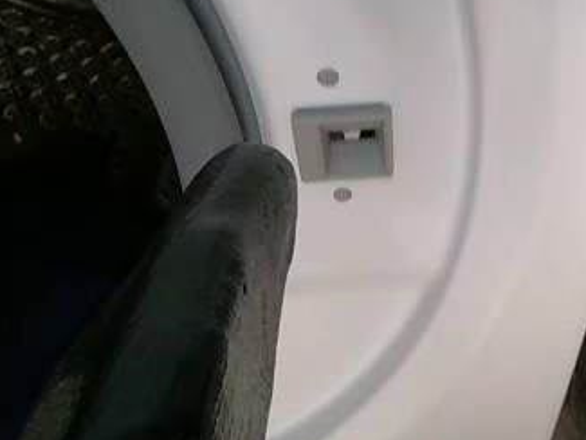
Seen from the camera, point 439,327 lies at a depth of 27.5 cm.
Point 433,296 sits 26.1 cm from the camera.
The picture puts point 503,157 at a depth of 20.9 cm.
From the lens, point 44,49 is about 59.0 cm away.
Relative to the camera, point 482,211 sits at a depth of 22.6 cm.
